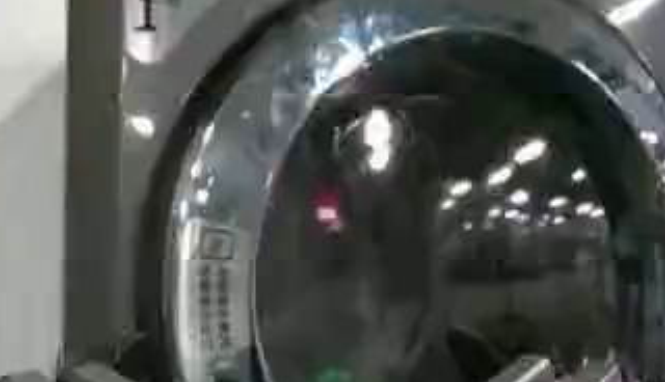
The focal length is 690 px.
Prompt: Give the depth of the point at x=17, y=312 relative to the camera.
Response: 1226 mm

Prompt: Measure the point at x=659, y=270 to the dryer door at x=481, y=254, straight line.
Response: 161 mm

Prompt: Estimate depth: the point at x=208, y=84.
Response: 553 mm

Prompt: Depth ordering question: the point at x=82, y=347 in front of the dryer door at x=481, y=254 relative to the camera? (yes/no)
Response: Yes

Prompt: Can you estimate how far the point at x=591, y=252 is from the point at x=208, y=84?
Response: 388 mm

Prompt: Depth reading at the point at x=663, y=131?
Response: 657 mm

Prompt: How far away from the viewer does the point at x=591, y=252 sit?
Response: 666 mm

